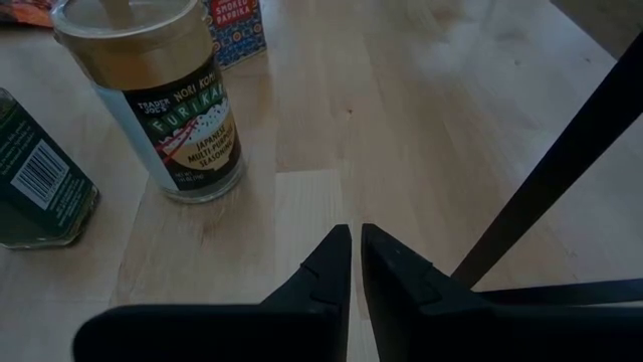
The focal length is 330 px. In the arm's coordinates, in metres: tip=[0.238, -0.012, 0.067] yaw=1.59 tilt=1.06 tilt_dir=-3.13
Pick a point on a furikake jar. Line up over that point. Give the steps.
Furikake jar: at (161, 96)
Where the gripper would land: (341, 317)
Gap right in the image ≈ -0.088 m
Gap up in the image ≈ 0.072 m
Image right, in the arm's axes = (cos(yaw), sin(yaw)) = (cos(1.59), sin(1.59)) = (-0.019, 1.000)
Image up, in the arm's axes = (-sin(yaw), cos(yaw)) = (-1.000, -0.019)
Move = gap right × image right + gap up × image up = -0.088 × (-0.019, 1.000) + 0.072 × (-1.000, -0.019) = (-0.070, -0.089) m
Target = tip + move = (0.238, -0.012) + (-0.070, -0.089) = (0.168, -0.101) m
Distance to move = √((-0.070)² + (-0.089)²) = 0.113 m
Already lined up (within 0.02 m)? 0.113 ≥ 0.02, so no
